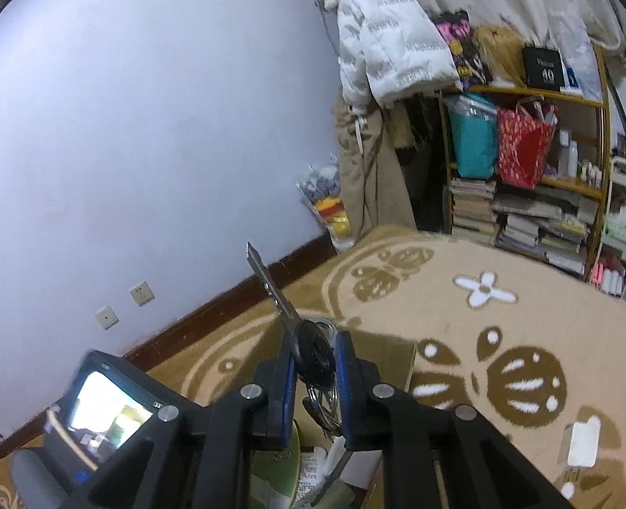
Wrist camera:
What is the direct line distance between point (210, 328) and point (353, 37) in cm? A rough figure will do. Write numbers in words. Answer: one hundred twenty-nine centimetres
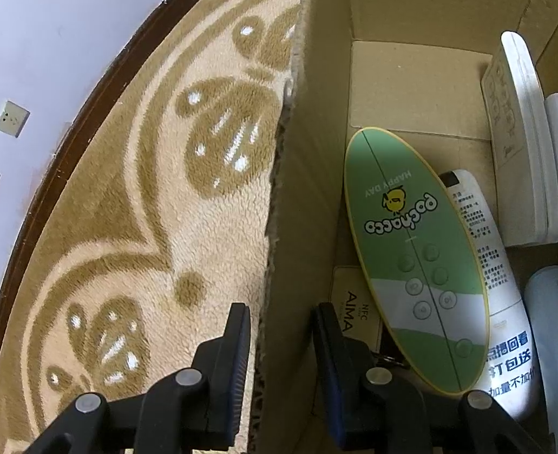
What is the direct line distance between point (254, 268) and point (169, 208) in cm? A rough figure will do. Write numbers in words. Answer: eight centimetres
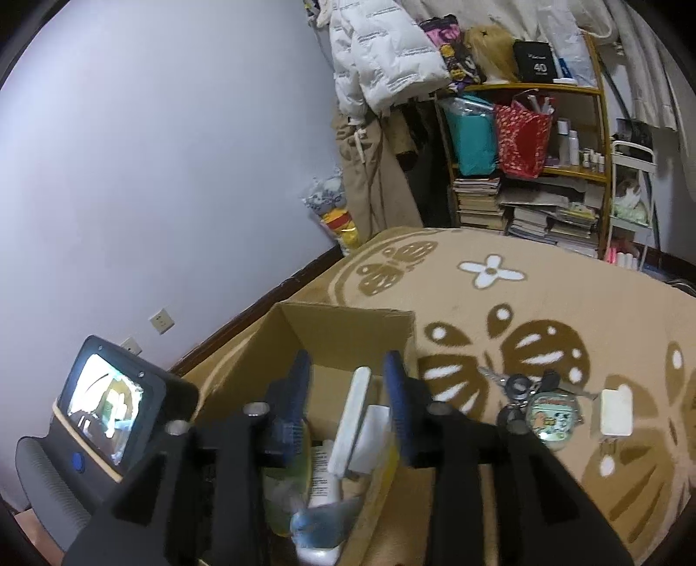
What is the direct line distance between point (395, 516) and point (322, 504) in cm? A rough figure will do. Write numbers in words. Answer: six centimetres
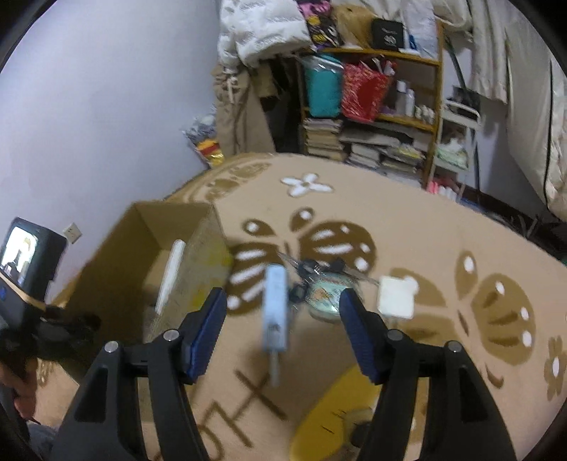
What is the direct line distance between point (185, 130) and point (327, 95) in cm? A rough figure will do. Write numbers in words. Answer: seventy-six centimetres
